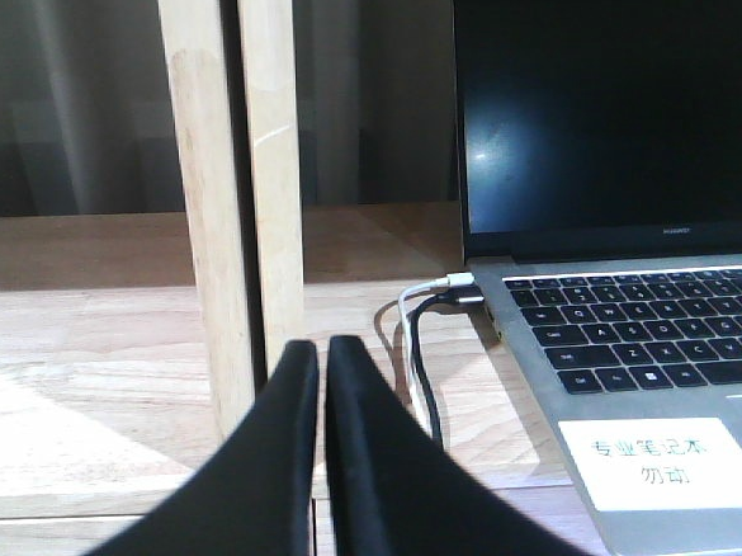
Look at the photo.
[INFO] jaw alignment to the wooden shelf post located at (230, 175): left 3.3 centimeters, up 0.4 centimeters
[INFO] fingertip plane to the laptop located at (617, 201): 32.3 centimeters
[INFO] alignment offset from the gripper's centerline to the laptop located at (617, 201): right 21.5 centimeters, down 7.8 centimeters
